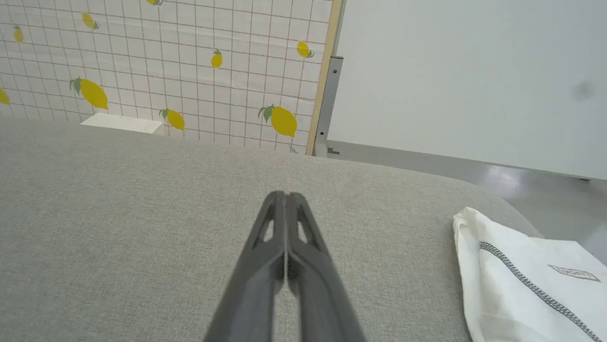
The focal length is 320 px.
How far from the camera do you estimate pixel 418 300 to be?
0.270 metres

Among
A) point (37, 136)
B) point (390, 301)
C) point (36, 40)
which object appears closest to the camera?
point (390, 301)

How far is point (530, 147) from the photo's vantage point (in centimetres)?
116.2

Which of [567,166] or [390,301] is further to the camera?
[567,166]

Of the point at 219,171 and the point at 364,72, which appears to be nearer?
the point at 219,171

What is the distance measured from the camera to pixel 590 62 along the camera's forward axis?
1.003 meters

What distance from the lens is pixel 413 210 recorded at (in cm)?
38.7

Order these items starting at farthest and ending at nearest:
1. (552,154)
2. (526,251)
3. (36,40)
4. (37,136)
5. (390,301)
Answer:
(552,154) > (36,40) > (37,136) > (526,251) > (390,301)

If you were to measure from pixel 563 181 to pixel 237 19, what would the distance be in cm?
139.9

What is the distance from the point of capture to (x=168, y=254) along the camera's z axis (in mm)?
259

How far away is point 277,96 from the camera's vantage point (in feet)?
3.028

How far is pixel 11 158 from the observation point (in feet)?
1.118

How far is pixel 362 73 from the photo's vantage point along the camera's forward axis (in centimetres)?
104.3

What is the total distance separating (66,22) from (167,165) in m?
0.786

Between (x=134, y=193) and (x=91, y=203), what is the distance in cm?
4.1

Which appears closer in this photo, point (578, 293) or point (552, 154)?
point (578, 293)

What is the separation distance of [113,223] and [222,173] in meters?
0.134

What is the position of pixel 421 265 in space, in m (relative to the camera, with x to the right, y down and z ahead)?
(0.109, 0.088, 0.306)

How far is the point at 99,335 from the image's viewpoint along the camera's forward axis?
196 mm

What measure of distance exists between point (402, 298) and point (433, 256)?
0.238ft

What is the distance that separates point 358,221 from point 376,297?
9.8 cm

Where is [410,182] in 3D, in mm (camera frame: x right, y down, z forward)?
(146, 16, 453)

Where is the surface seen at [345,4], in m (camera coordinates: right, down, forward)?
(0.122, -0.483, 0.933)
